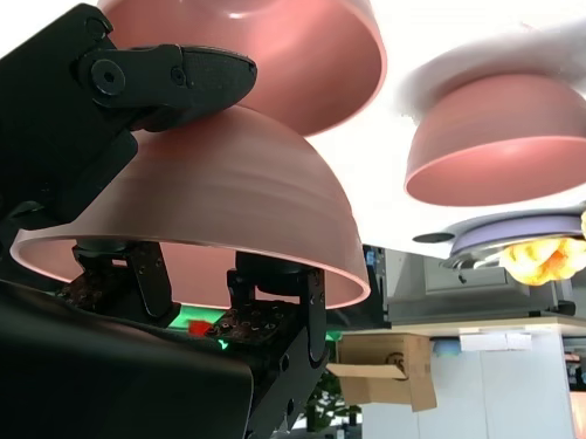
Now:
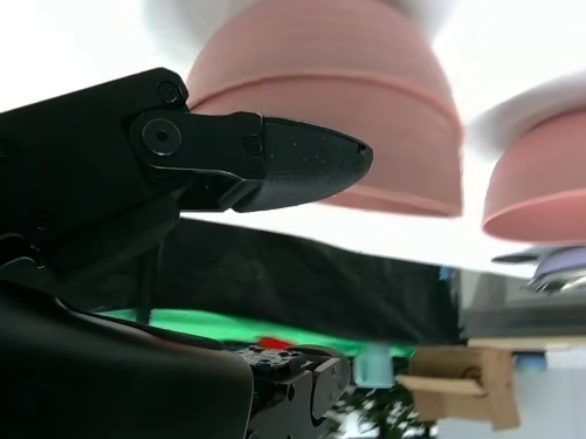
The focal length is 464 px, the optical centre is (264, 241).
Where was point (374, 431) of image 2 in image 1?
[303, 421]
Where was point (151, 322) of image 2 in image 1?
hidden
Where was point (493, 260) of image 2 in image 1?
[414, 239]
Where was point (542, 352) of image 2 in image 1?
[456, 336]
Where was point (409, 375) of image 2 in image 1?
[337, 363]
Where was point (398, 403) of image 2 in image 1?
[325, 392]
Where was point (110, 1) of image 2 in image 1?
out of view
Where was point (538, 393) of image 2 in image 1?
[453, 376]
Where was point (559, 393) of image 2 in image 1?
[471, 375]
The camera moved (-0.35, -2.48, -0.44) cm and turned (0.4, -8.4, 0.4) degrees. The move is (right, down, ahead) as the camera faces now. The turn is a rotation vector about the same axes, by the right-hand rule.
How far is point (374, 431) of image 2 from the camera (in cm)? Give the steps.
Match in image 1: (303, 421)
Lens distortion: small
Without the rotation = (303, 421) rotated by (-0.4, 8.4, -0.4) degrees = (374, 429)
Shift in y = 429 - 431 = -2 px, too small to triangulate
Depth by eye ~ 403.7 cm
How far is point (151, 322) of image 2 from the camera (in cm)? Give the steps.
Match in image 1: hidden, so can't triangulate
Depth by eye ~ 85.1 cm
